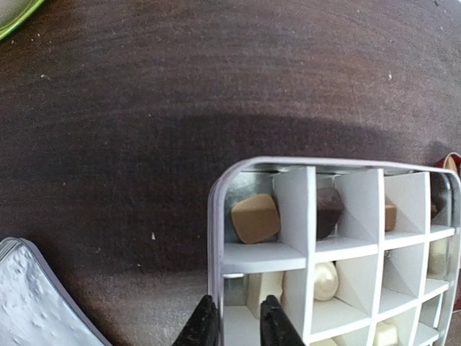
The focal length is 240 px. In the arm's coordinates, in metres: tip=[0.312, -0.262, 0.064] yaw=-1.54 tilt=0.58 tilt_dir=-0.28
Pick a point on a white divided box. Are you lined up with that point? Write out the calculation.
White divided box: at (399, 286)
Going straight down, the gripper lands at: (222, 273)
Offset right in the picture ≈ 0.122 m
Offset up in the picture ≈ -0.018 m
Picture right, in the arm's axes = (cos(yaw), sin(yaw)) = (cos(-1.54), sin(-1.54)) = (0.031, -1.000)
Picture up, in the arm's axes = (-sin(yaw), cos(yaw)) = (1.000, 0.031)
Move = offset right × picture right + offset up × picture up = 0.122 × (0.031, -1.000) + (-0.018) × (1.000, 0.031) = (-0.014, -0.123) m
New position = tip + move = (0.312, -0.262) + (-0.014, -0.123) = (0.298, -0.385) m
Distance to move = √((-0.014)² + (-0.123)²) = 0.124 m
Lined up (within 0.02 m)? 0.124 ≥ 0.02, so no
